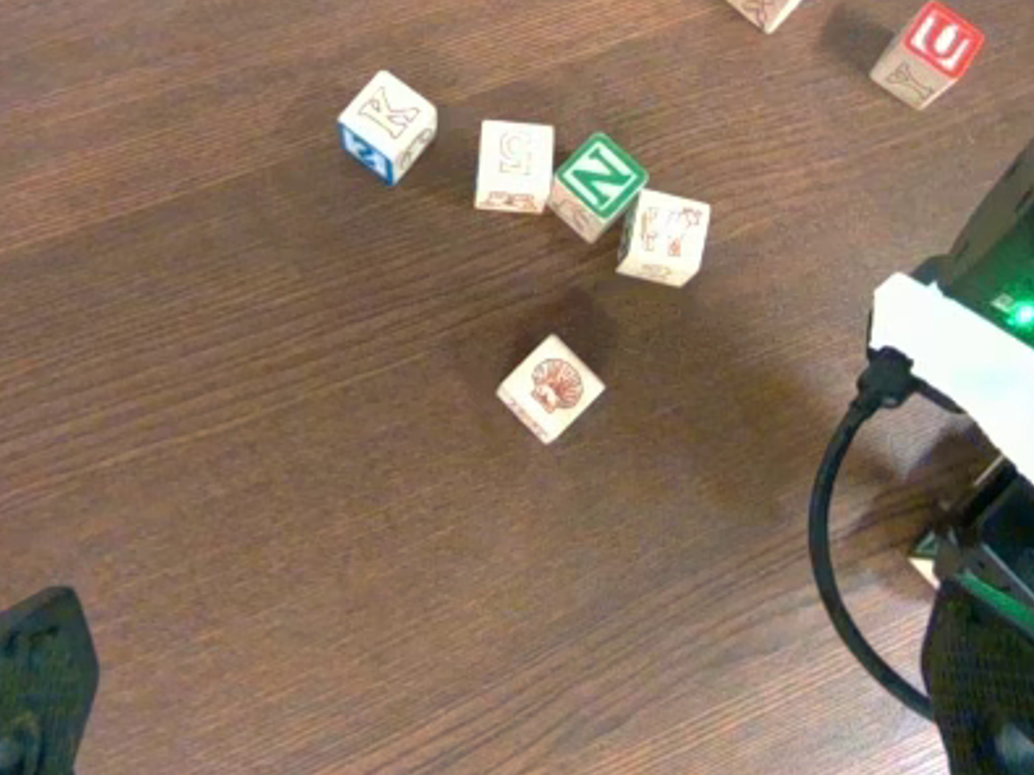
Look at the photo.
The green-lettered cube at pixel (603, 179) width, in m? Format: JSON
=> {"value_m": 0.039}
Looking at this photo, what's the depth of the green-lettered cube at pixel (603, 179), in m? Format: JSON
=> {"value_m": 0.358}
